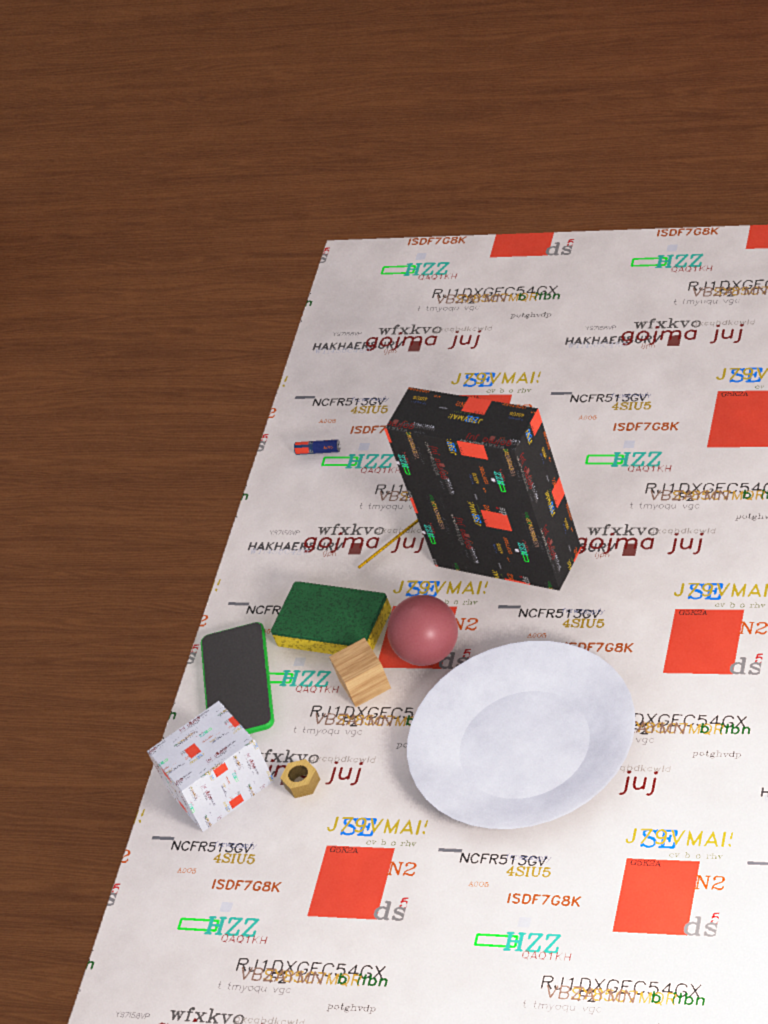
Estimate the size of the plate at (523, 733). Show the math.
Physical size ≈ 22.6 cm
Edge pixels: (414, 780), (627, 689)
Size in pixels = √((627 − 414)² + (780 − 689)²) = 232 px
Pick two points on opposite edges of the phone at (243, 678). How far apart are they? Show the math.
Physical size ≈ 6.9 cm
Edge pixels: (204, 683), (269, 676)
Size in pixels = √((269 − 204)² + (683 − 676)²) = 65 px
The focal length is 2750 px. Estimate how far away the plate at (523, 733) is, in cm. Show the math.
Depth = focal length × physical size ÷ size in pixels = 2750 × 22.6 ÷ 232 = 267.9 cm
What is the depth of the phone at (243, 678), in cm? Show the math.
Depth = focal length × physical size ÷ size in pixels = 2750 × 6.9 ÷ 65 = 291.9 cm
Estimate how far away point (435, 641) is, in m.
2.746
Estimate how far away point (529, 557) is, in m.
2.791
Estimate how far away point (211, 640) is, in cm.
288.1
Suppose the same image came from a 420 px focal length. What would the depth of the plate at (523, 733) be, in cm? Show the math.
Depth = focal length × physical size ÷ size in pixels = 420 × 22.6 ÷ 232 = 40.9 cm
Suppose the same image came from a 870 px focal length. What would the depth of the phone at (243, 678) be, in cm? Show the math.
Depth = focal length × physical size ÷ size in pixels = 870 × 6.9 ÷ 65 = 92.4 cm
